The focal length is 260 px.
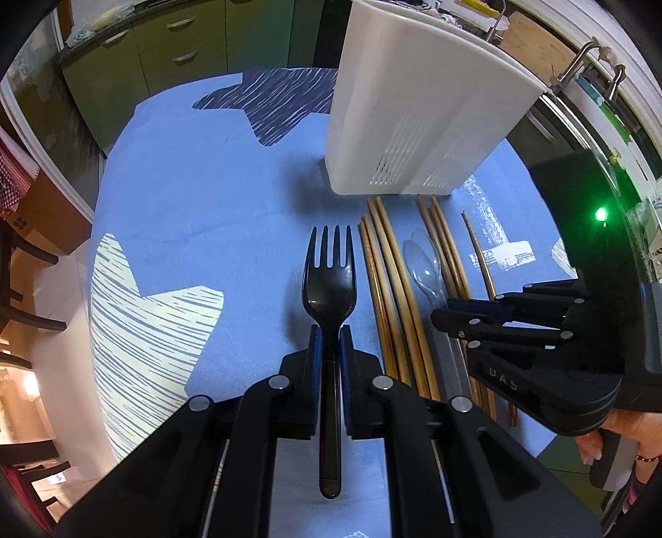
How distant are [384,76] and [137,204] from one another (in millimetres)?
230

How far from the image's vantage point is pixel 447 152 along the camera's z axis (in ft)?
0.556

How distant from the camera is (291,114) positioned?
0.249 meters

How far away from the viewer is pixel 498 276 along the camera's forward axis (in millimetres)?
218

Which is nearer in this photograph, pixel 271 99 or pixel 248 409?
pixel 248 409

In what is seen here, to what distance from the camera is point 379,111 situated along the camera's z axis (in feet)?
0.421

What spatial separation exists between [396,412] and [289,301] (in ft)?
0.406

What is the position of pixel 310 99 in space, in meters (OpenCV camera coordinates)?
(-0.023, -0.214, 0.265)

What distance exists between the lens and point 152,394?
0.136 metres

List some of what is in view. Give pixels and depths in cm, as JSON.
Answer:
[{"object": "pale blue cloth", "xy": [199, 207], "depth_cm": 19.3}, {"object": "black plastic fork", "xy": [330, 286], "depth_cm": 12.7}]

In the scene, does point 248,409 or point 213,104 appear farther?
point 213,104

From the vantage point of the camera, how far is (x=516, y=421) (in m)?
0.162

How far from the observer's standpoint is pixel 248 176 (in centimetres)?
21.0

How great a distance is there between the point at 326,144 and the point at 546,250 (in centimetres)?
31.1

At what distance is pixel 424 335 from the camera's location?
18.0 centimetres

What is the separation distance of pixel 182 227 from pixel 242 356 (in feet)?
0.381

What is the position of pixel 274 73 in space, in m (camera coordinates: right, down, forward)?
(-0.080, -0.288, 0.283)

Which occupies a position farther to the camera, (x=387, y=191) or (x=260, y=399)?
(x=387, y=191)
